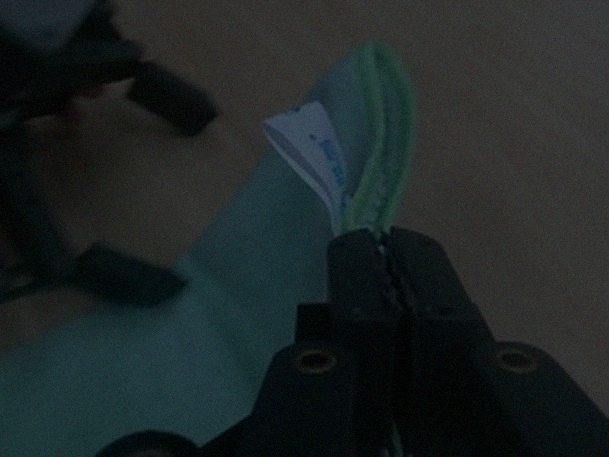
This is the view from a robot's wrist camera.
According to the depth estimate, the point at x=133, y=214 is 25 cm from the camera.
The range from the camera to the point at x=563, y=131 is 27 cm.
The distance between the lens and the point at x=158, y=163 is 27 cm.
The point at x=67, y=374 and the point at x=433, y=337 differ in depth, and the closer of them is the point at x=433, y=337.
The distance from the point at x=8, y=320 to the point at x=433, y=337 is 21 cm.
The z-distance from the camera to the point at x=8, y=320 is 23 cm.
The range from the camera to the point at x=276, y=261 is 21 cm.
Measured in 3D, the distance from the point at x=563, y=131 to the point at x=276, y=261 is 17 cm.
